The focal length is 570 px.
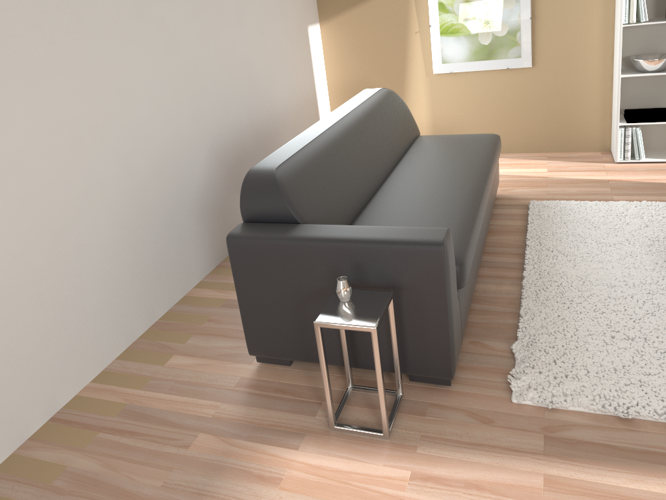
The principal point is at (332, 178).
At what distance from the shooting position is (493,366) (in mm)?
2369

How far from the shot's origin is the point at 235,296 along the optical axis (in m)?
3.20

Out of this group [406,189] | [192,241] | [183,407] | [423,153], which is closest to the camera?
[183,407]

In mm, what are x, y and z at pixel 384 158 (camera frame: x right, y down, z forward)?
(302, -122, 3382)

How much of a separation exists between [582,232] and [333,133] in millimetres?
1579

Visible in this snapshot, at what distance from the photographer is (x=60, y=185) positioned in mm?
2464

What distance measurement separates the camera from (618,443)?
1919mm

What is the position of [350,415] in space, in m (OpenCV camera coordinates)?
(0.07, 0.91, 2.20)

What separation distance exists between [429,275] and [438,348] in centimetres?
32

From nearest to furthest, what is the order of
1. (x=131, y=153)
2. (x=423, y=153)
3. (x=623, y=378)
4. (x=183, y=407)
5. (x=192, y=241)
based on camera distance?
(x=623, y=378)
(x=183, y=407)
(x=131, y=153)
(x=192, y=241)
(x=423, y=153)

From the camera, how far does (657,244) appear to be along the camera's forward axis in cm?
310

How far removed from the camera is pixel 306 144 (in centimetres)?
285

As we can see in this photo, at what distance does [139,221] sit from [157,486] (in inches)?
52.1

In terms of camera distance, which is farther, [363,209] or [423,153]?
[423,153]

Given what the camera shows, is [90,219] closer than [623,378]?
No

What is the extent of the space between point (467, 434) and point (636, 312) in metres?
1.06

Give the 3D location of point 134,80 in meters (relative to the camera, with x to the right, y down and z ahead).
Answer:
(-1.01, -0.50, 2.91)

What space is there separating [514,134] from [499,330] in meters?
2.73

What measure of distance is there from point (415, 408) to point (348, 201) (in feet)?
3.28

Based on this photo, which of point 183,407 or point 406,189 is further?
point 406,189

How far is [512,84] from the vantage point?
15.9 feet

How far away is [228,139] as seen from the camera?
375 centimetres

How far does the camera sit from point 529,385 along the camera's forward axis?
221cm
